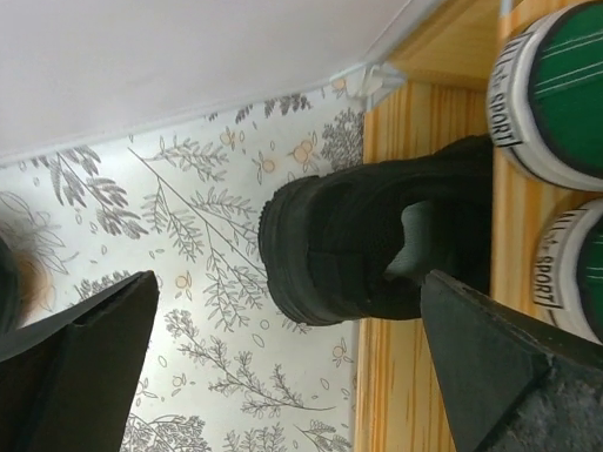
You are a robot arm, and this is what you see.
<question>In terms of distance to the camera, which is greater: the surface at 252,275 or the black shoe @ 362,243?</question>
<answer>The surface at 252,275</answer>
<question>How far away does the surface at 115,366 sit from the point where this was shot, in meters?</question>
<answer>Roughly 0.113 m</answer>
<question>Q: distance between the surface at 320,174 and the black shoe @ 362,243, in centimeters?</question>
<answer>Roughly 12.1 cm</answer>
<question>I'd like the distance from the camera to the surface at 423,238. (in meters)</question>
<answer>Roughly 0.227 m</answer>
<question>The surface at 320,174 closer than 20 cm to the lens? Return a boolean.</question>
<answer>False</answer>
